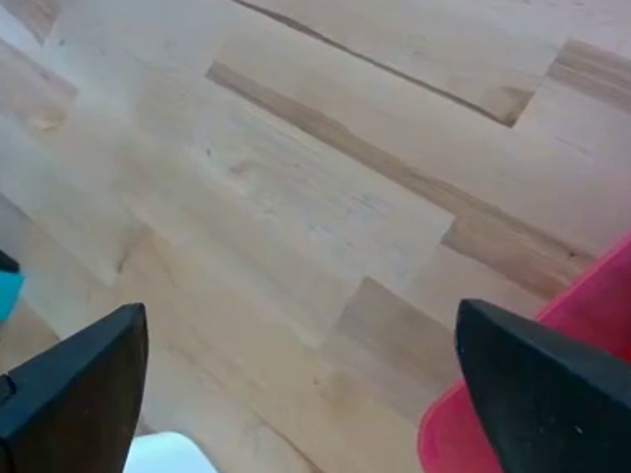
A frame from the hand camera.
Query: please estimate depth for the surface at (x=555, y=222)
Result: 23.1 cm
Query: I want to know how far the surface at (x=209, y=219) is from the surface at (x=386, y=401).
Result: 12.8 cm
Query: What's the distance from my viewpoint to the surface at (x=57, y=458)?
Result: 6.5 cm
